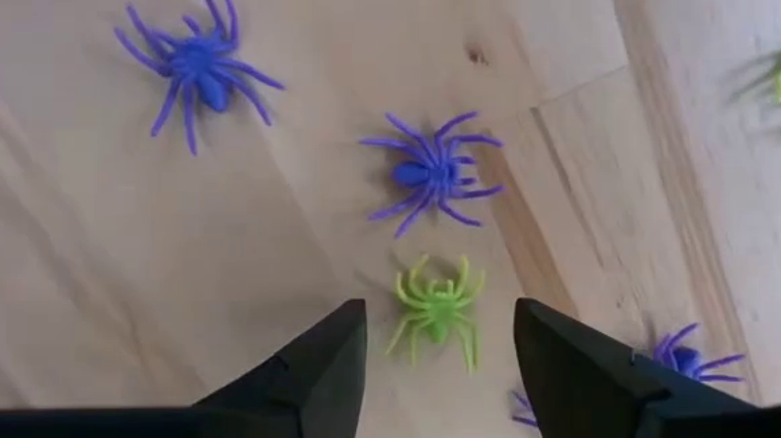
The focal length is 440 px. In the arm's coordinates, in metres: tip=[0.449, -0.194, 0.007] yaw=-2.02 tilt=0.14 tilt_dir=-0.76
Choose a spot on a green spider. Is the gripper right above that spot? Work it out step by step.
Green spider: at (434, 316)
Where the gripper would land: (444, 303)
Error right in the picture: about -0.003 m
Error up in the picture: about -0.004 m
Picture right, in the arm's axes = (cos(yaw), sin(yaw)) = (cos(-2.02), sin(-2.02)) = (-0.434, -0.901)
Picture up, in the arm's axes = (-sin(yaw), cos(yaw)) = (0.901, -0.434)
Move = error right * picture right + error up * picture up = -0.003 * (-0.434, -0.901) + (-0.004) * (0.901, -0.434) = (-0.002, 0.004) m
New position = tip + move = (0.449, -0.194) + (-0.002, 0.004) = (0.447, -0.190) m
Length of the move = sqrt((-0.002)^2 + 0.004^2) = 0.004 m
Lined up (within 0.02 m)? 0.004 < 0.02, so yes
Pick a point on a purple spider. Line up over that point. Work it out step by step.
Purple spider: at (192, 65)
Where the gripper would land: (444, 303)
Error right in the picture: about -0.058 m
Error up in the picture: about 0.060 m
Picture right, in the arm's axes = (cos(yaw), sin(yaw)) = (cos(-2.02), sin(-2.02)) = (-0.434, -0.901)
Picture up, in the arm's axes = (-sin(yaw), cos(yaw)) = (0.901, -0.434)
Move = error right * picture right + error up * picture up = -0.058 * (-0.434, -0.901) + 0.060 * (0.901, -0.434) = (0.079, 0.026) m
New position = tip + move = (0.449, -0.194) + (0.079, 0.026) = (0.528, -0.168) m
Length of the move = sqrt(0.079^2 + 0.026^2) = 0.083 m
Lined up before moving (within 0.02 m)? 0.083 >= 0.02, so no
